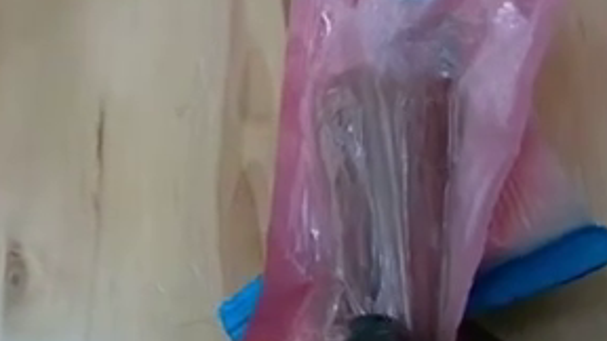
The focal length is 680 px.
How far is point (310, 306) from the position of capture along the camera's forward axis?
109mm

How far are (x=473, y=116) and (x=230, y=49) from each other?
8.1 centimetres

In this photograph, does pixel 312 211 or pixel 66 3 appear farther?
pixel 66 3

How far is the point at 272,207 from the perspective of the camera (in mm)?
120

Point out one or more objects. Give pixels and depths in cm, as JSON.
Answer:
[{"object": "blue-and-white bar", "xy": [540, 270], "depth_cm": 10.1}]

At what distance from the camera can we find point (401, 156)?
10.4 cm

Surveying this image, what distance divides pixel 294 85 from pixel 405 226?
0.035 meters

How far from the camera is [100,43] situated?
18.7 cm

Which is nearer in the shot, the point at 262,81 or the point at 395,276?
the point at 395,276

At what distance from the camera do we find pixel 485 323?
0.117 m

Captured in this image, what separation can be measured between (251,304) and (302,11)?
2.10 inches

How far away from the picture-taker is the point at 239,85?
161 millimetres

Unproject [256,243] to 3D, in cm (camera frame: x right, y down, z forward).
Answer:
(-1.0, 1.6, 14.5)

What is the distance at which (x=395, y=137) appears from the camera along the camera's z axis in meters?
0.105

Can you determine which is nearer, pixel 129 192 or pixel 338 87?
pixel 338 87

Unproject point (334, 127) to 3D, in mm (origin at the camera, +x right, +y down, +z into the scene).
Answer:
(5, -7, 112)

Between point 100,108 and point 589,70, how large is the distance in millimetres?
118

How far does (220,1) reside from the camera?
0.563 feet
